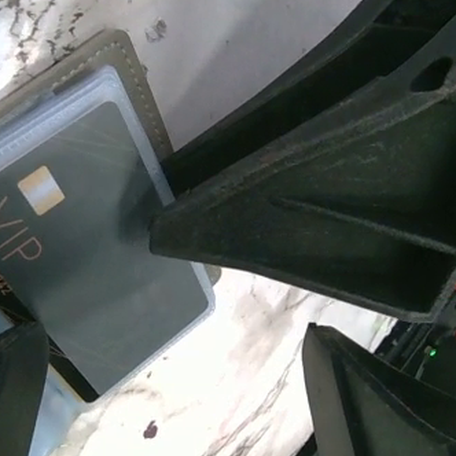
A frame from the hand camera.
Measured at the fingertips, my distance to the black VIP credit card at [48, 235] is 4.3 centimeters.
